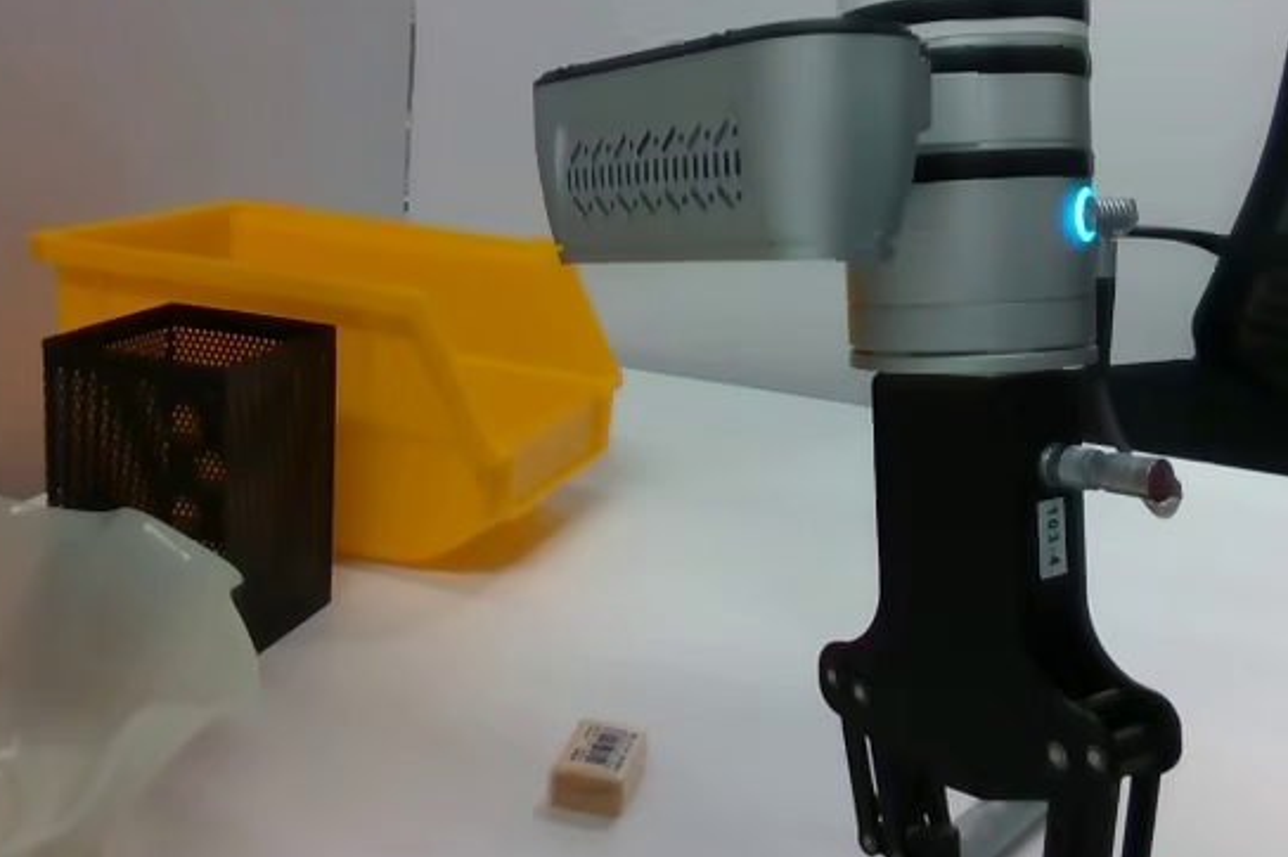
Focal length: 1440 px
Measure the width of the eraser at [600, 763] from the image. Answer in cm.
2.4 centimeters
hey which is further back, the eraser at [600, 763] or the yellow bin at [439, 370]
the yellow bin
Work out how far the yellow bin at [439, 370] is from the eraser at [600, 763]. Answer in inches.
7.1 inches
